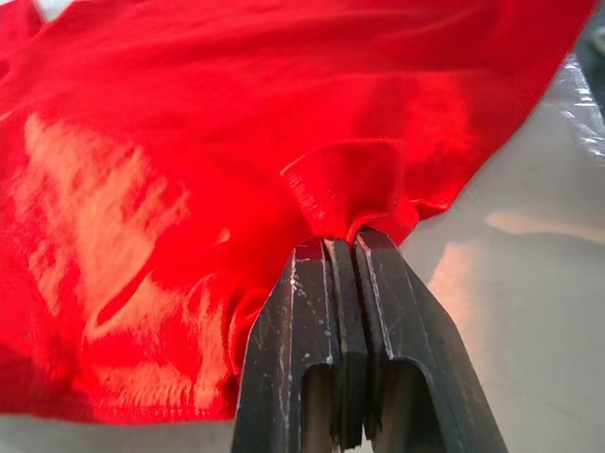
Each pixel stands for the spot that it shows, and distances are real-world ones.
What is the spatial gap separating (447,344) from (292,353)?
0.081ft

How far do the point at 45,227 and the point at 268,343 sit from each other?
5.23 inches

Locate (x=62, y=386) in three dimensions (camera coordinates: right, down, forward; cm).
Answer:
(-7.1, 4.8, 10.7)

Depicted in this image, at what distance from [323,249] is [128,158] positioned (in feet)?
0.39

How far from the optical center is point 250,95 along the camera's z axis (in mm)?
199

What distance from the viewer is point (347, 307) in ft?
0.21

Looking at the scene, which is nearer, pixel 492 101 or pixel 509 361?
pixel 509 361

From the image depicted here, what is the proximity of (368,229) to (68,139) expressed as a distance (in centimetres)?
16.1

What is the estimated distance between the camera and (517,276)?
13.4 centimetres

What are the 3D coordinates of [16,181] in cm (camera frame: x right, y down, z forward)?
(-12.9, -1.9, 16.4)

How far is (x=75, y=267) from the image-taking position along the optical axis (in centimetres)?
13.5

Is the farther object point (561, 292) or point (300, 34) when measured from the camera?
point (300, 34)

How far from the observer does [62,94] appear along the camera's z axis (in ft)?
0.68

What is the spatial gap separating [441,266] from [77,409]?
4.90 inches

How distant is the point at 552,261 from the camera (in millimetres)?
140

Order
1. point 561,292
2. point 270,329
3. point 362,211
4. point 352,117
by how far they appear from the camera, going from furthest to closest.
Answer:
point 352,117 → point 561,292 → point 362,211 → point 270,329

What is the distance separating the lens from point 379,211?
9.3 centimetres

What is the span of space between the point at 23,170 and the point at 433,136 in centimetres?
18.8

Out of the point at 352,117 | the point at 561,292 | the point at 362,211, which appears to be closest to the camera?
the point at 362,211

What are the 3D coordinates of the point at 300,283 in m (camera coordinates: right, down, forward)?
(-0.001, 0.011, 0.068)

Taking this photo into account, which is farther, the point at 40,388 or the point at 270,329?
the point at 40,388

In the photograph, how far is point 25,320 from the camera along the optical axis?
123mm

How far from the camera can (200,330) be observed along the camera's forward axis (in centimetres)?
9.5
